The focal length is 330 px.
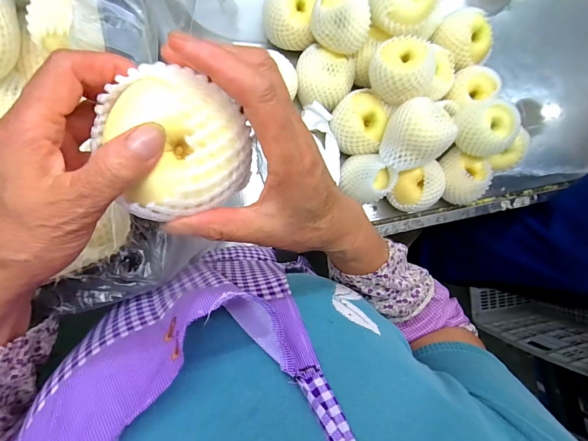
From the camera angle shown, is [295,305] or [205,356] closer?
[205,356]

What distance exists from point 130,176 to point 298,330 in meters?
0.140

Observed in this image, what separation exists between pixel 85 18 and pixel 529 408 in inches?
16.73

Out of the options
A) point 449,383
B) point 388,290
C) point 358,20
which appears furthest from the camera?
point 358,20

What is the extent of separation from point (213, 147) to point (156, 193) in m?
0.040

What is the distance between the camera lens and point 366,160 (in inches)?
20.41

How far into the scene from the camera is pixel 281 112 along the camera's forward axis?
180 millimetres

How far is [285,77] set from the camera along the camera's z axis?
1.643ft

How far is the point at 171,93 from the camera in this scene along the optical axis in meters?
0.176

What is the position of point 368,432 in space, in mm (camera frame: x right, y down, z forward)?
(37, 107, 168)

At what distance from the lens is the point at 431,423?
0.178m

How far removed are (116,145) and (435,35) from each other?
59.0 cm

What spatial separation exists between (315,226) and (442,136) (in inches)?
13.11

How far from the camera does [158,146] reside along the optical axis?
0.170 metres

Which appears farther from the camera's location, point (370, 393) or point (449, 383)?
point (449, 383)

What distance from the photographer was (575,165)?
0.686 metres

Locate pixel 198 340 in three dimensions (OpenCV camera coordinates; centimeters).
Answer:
(-6.6, 8.3, 23.1)

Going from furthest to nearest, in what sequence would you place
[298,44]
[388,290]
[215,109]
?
[298,44], [388,290], [215,109]

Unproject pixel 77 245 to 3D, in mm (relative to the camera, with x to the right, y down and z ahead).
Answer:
(-113, 13, 174)

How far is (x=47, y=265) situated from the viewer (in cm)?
16.9

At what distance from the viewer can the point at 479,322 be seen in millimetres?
1513

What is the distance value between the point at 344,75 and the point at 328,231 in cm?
37.3

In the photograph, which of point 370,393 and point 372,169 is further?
point 372,169
